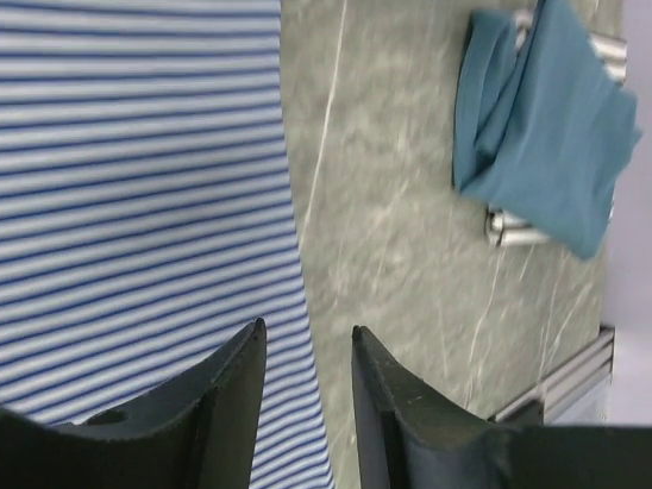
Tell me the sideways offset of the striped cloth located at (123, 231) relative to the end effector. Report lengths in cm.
left 10.1
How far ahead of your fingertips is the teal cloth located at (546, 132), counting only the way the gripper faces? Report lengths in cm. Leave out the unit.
26.1
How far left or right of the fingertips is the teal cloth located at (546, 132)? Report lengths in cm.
right 18.6
